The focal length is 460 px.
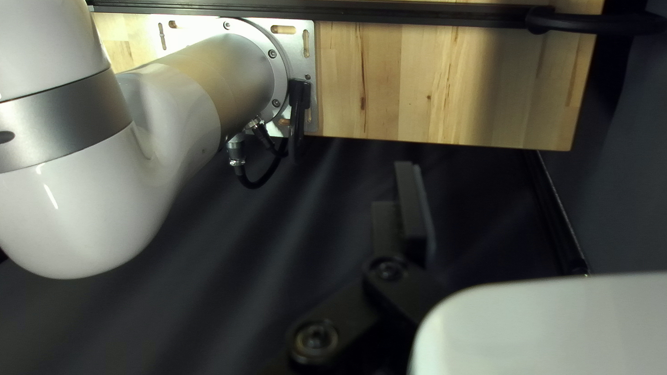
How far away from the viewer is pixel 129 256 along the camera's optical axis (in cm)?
31.7

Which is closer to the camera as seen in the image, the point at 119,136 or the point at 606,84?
the point at 119,136

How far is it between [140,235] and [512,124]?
0.386 metres

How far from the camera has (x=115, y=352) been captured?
1.793 feet

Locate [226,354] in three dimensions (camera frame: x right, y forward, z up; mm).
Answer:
(-123, 547, -194)

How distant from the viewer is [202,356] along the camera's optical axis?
1.785 ft

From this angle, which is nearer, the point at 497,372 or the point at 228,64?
the point at 497,372

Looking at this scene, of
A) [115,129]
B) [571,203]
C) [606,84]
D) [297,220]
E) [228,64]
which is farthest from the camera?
[297,220]

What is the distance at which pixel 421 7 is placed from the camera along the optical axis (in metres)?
0.461

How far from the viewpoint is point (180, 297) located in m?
0.622

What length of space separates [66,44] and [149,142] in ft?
0.257

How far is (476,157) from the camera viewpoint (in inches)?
37.72

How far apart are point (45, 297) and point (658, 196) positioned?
74.5cm

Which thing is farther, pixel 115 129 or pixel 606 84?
pixel 606 84

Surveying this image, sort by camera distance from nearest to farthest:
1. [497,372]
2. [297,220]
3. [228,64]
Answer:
[497,372] → [228,64] → [297,220]

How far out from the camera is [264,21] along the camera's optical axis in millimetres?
501

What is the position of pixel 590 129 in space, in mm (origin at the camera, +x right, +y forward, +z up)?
(358, 626, 80)

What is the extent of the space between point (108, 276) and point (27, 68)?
47.5 centimetres

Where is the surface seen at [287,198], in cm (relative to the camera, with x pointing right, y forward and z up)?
(-8.2, 84.7, -2.0)

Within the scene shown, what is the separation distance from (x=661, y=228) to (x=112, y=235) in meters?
0.512

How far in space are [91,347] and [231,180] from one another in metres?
0.406

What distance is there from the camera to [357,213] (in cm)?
81.3

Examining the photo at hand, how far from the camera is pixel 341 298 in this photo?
0.339 ft
